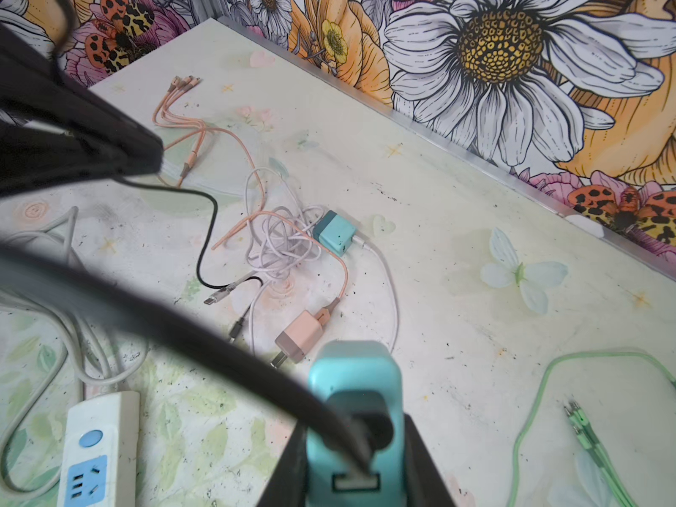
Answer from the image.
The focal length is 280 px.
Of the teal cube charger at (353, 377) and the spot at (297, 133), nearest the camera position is the teal cube charger at (353, 377).
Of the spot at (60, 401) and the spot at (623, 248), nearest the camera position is the spot at (60, 401).
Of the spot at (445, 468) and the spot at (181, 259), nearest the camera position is the spot at (445, 468).
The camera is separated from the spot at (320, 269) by 37 centimetres.
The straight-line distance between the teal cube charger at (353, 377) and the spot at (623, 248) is 50 centimetres.
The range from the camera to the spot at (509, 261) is 36 centimetres.
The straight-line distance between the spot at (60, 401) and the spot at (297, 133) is 44 centimetres.
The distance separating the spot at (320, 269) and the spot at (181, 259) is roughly 19 centimetres.
